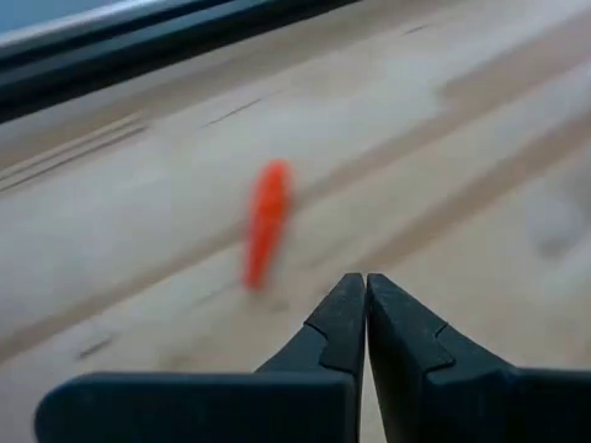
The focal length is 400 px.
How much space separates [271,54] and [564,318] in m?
0.202

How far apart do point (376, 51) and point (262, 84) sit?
69mm

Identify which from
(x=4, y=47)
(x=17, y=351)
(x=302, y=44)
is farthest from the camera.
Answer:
(x=302, y=44)

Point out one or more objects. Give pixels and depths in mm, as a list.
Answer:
- stray red pepper (264, 224): 184 mm

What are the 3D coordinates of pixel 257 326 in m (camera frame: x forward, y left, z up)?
(0.170, 0.015, -0.044)

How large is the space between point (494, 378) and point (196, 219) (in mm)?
158

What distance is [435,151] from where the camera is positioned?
20.7cm

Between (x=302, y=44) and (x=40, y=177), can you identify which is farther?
(x=302, y=44)

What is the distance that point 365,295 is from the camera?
8.8 cm

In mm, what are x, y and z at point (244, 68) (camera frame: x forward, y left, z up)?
(209, 26, 79)

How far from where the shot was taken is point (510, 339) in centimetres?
17.9

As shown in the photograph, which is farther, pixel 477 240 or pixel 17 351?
pixel 477 240

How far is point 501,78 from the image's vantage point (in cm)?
22.9

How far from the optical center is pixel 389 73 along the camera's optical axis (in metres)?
0.220

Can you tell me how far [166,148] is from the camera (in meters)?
0.191

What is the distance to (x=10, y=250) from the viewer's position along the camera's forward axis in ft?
0.556

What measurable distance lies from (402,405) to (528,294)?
15.3 centimetres

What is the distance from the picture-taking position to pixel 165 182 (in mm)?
186
